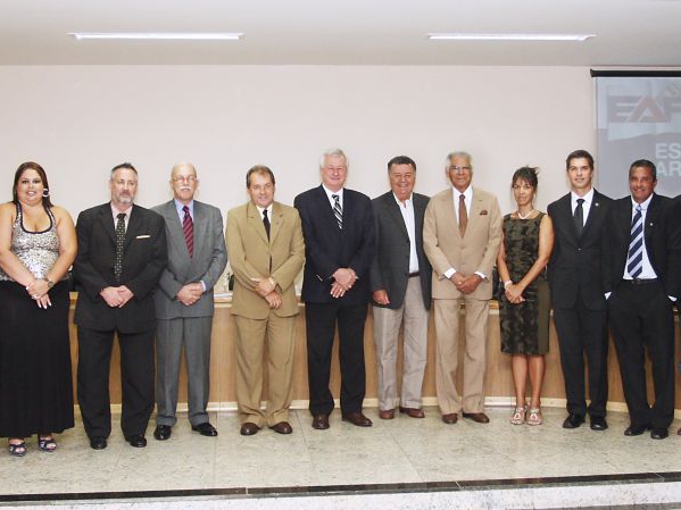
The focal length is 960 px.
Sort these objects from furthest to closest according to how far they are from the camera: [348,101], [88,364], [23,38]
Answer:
[348,101], [23,38], [88,364]

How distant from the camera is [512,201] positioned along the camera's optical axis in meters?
8.09

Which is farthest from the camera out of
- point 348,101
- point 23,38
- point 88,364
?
point 348,101

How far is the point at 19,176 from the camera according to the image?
530 cm

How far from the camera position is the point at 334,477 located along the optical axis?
194 inches

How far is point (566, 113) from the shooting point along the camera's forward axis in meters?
8.06

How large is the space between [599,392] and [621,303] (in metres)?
0.63

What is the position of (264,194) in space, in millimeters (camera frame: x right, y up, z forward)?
(-465, 369, 5887)

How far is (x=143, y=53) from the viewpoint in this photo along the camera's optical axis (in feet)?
23.9

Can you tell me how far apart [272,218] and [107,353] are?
4.15 feet

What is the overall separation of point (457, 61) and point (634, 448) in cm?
359

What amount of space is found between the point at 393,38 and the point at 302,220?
5.17ft

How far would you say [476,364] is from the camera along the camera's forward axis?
20.6ft

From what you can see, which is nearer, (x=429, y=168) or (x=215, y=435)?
(x=215, y=435)

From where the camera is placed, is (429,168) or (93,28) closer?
(93,28)

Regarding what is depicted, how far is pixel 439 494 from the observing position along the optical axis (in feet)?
15.3

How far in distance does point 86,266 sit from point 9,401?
854 mm

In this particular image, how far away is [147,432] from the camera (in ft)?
19.8

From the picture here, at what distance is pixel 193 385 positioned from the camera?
5977 millimetres

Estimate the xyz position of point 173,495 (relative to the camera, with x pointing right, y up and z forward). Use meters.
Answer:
(-0.80, -1.16, 4.63)

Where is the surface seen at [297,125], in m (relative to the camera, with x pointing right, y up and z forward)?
(-0.36, 1.07, 7.93)

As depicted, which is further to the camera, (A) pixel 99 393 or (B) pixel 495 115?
(B) pixel 495 115

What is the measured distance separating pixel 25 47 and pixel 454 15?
314 centimetres
